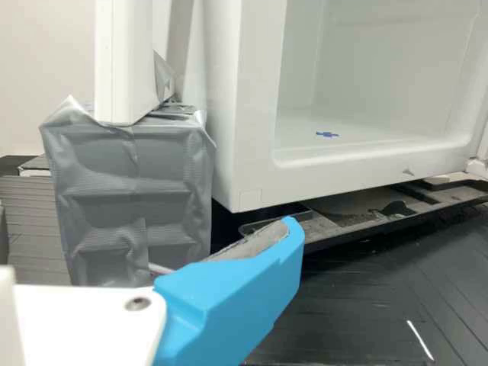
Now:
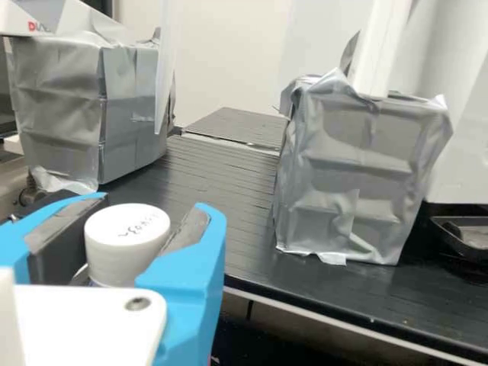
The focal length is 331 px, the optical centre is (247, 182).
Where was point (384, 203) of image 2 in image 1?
[175, 227]
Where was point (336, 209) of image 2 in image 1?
[125, 243]
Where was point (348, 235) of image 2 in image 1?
[148, 267]
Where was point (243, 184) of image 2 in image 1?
hidden
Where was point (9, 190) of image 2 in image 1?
out of view
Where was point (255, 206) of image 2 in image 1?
hidden
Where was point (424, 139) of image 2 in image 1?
[190, 158]
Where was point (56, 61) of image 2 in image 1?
out of view
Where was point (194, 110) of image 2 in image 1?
hidden
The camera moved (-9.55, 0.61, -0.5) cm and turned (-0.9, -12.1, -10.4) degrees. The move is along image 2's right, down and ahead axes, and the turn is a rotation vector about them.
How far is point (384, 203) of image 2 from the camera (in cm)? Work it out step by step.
In image 1: (175, 227)
Lens distortion: small
Corrected for the turn = (175, 227) rotated by (0.9, 12.1, 10.4) degrees = (239, 214)
Shift in x = 239 - 384 = -145 px
Pixels from centre = 239 - 247 = -8 px
Depth = (focal length × move right - pixels from centre × move ahead) / shift = (331 × (-9.55) - (-8) × (-0.5)) / (-145) = (-3161.05 - 4) / (-145) = -3165.05 / (-145) = 21.8 cm
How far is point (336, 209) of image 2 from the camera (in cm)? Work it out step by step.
In image 1: (125, 243)
Lens distortion: small
Corrected for the turn = (125, 243) rotated by (0.9, 12.1, 10.4) degrees = (192, 219)
Shift in x = 192 - 336 = -144 px
Pixels from centre = 192 - 247 = -55 px
Depth = (focal length × move right - pixels from centre × move ahead) / shift = (331 × (-9.55) - (-55) × (-0.5)) / (-144) = (-3161.05 - 27.5) / (-144) = -3188.55 / (-144) = 22.1 cm
